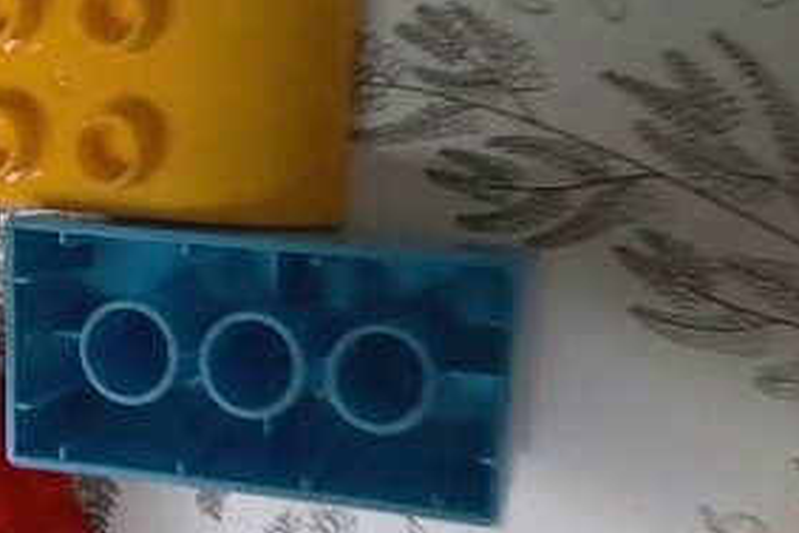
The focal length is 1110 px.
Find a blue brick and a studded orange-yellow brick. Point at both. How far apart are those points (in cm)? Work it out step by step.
Blue brick: at (259, 364), depth ≈ 13.6 cm
Studded orange-yellow brick: at (134, 83), depth ≈ 13.3 cm
Gap in the image plane ≈ 3.7 cm
Depth gap = 13.6 - 13.3 = 0.3 cm
Total distance = sqrt(gap in the image plane^2 + depth gap^2) = sqrt(3.7^2 + 0.3^2) = 3.7 cm
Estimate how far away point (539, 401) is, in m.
0.149
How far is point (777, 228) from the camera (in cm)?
13.8
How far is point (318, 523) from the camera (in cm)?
15.9
